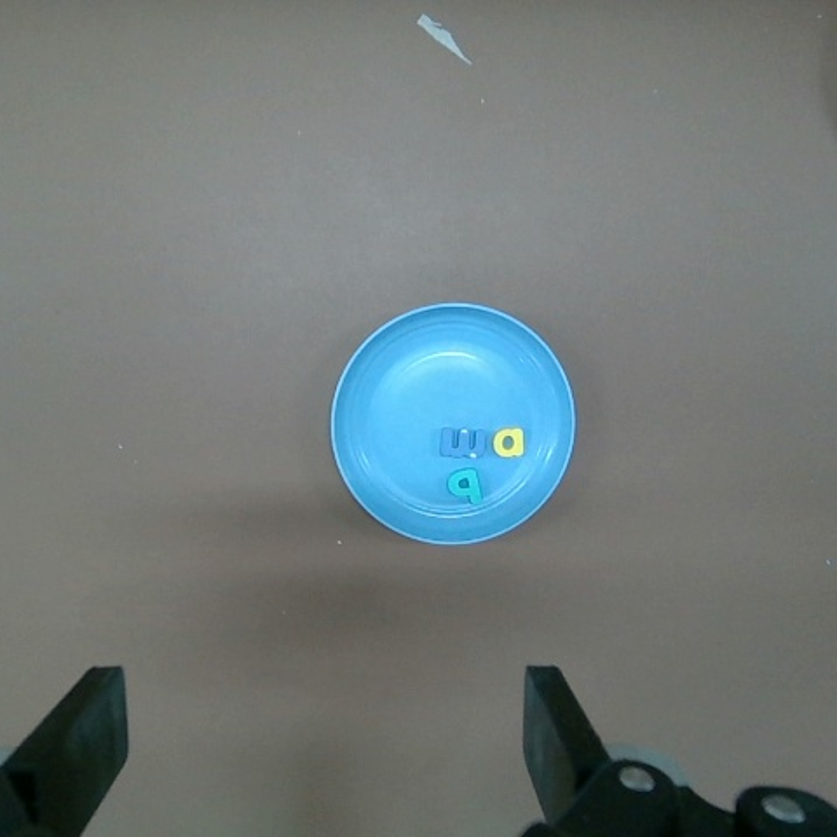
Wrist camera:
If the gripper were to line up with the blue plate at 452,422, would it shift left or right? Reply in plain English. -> To reach the blue plate at 452,422, the hand has to go right.
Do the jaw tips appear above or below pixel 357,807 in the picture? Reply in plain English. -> In the picture, the jaw tips are above pixel 357,807.
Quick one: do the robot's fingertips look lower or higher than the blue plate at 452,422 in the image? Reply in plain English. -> In the image, the robot's fingertips appear lower than the blue plate at 452,422.
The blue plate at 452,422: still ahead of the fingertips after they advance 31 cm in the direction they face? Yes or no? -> yes
